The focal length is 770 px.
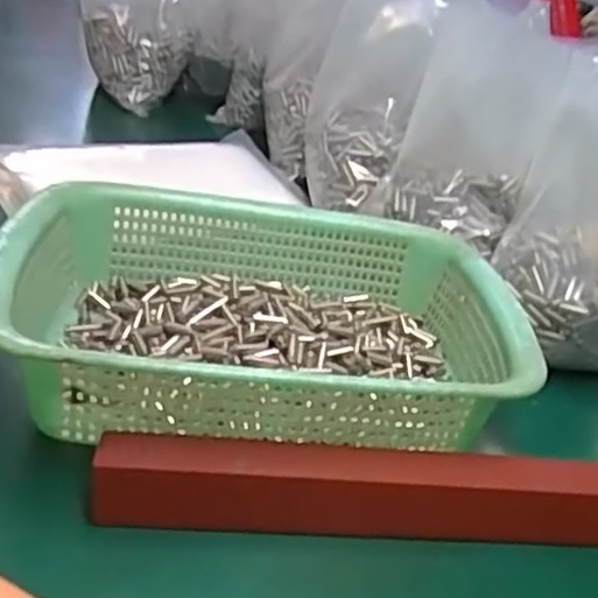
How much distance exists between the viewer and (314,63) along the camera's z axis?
0.774 metres

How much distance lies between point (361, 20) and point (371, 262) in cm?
27.7

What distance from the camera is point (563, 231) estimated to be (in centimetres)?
55.4

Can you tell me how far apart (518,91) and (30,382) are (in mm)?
378

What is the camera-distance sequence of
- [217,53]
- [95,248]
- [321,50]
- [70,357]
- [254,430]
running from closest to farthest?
1. [70,357]
2. [254,430]
3. [95,248]
4. [321,50]
5. [217,53]

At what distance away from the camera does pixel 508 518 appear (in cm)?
38.5

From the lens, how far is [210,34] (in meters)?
0.902

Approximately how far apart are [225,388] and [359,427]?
0.235ft

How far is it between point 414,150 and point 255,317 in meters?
0.205

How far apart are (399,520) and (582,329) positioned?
20.8cm

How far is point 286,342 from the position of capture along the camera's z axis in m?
0.460

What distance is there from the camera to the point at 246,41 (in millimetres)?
909

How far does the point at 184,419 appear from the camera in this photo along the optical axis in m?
0.388

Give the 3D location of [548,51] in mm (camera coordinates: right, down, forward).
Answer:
(187, -186, 561)

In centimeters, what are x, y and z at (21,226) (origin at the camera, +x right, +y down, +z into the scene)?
(-15.3, -4.0, 44.9)

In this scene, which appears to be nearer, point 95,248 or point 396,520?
point 396,520

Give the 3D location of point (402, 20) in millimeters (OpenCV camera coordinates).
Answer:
(96, -255, 701)

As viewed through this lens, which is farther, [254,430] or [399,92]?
[399,92]

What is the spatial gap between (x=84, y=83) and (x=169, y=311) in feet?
1.829

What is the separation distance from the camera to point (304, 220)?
54.9cm

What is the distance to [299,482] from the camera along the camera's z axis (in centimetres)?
36.4

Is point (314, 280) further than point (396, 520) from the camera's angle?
Yes

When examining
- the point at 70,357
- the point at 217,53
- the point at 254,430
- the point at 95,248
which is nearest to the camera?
the point at 70,357
